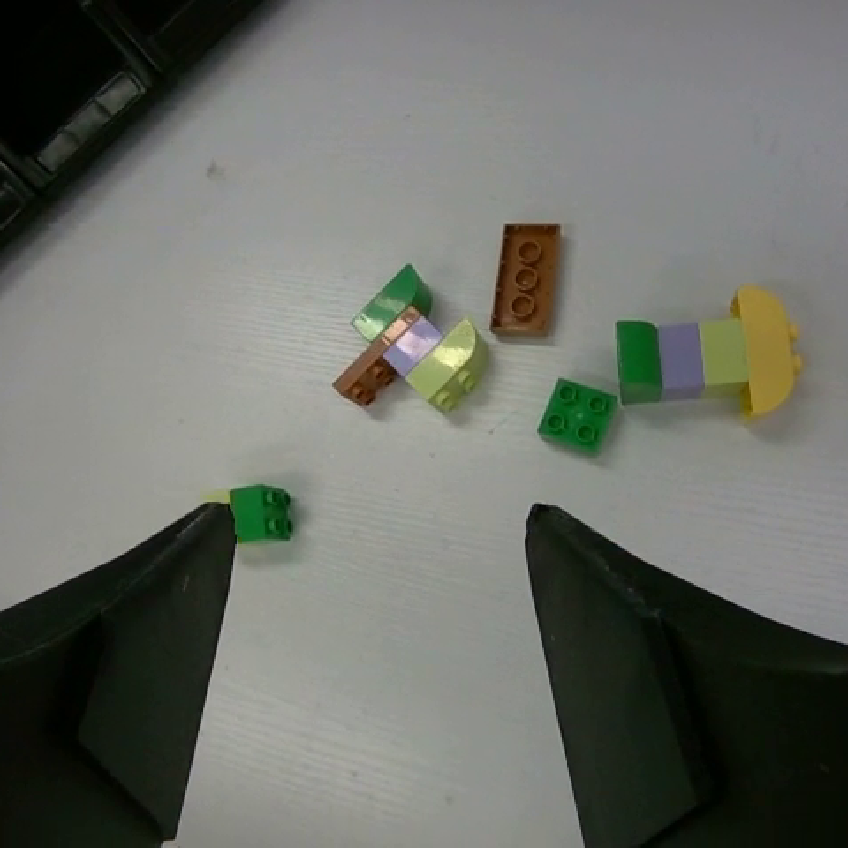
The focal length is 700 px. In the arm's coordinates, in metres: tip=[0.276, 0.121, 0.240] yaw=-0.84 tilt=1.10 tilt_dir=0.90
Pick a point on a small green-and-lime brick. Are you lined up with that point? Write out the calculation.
Small green-and-lime brick: at (260, 511)
Going straight down, the gripper lands at: (530, 550)
Offset right in the image ≈ -0.145 m
Offset up in the image ≈ 0.023 m
Image right, in the arm's axes = (cos(yaw), sin(yaw)) = (cos(-0.84), sin(-0.84)) = (0.667, -0.745)
Image up, in the arm's axes = (-sin(yaw), cos(yaw)) = (0.745, 0.667)
Move = offset right × image right + offset up × image up = -0.145 × (0.667, -0.745) + 0.023 × (0.745, 0.667) = (-0.080, 0.123) m
Goal = tip + move = (0.276, 0.121) + (-0.080, 0.123) = (0.196, 0.244) m
Distance to move = √((-0.080)² + 0.123²) = 0.147 m
Lined up (within 0.02 m)? 0.147 ≥ 0.02, so no
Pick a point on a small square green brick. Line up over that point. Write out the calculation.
Small square green brick: at (580, 414)
Going straight down, the gripper lands at: (530, 550)
Offset right in the image ≈ 0.031 m
Offset up in the image ≈ 0.068 m
Image right, in the arm's axes = (cos(yaw), sin(yaw)) = (cos(-0.84), sin(-0.84)) = (0.667, -0.745)
Image up, in the arm's axes = (-sin(yaw), cos(yaw)) = (0.745, 0.667)
Move = offset right × image right + offset up × image up = 0.031 × (0.667, -0.745) + 0.068 × (0.745, 0.667) = (0.071, 0.022) m
Goal = tip + move = (0.276, 0.121) + (0.071, 0.022) = (0.347, 0.143) m
Distance to move = √(0.071² + 0.022²) = 0.074 m
Already lined up (within 0.02 m)? 0.074 ≥ 0.02, so no
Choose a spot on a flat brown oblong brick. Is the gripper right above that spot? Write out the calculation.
Flat brown oblong brick: at (527, 278)
Going straight down, the gripper lands at: (530, 550)
Offset right in the image ≈ 0.007 m
Offset up in the image ≈ 0.149 m
Image right, in the arm's axes = (cos(yaw), sin(yaw)) = (cos(-0.84), sin(-0.84)) = (0.667, -0.745)
Image up, in the arm's axes = (-sin(yaw), cos(yaw)) = (0.745, 0.667)
Move = offset right × image right + offset up × image up = 0.007 × (0.667, -0.745) + 0.149 × (0.745, 0.667) = (0.116, 0.094) m
Goal = tip + move = (0.276, 0.121) + (0.116, 0.094) = (0.392, 0.215) m
Distance to move = √(0.116² + 0.094²) = 0.149 m
Lined up (within 0.02 m)? 0.149 ≥ 0.02, so no
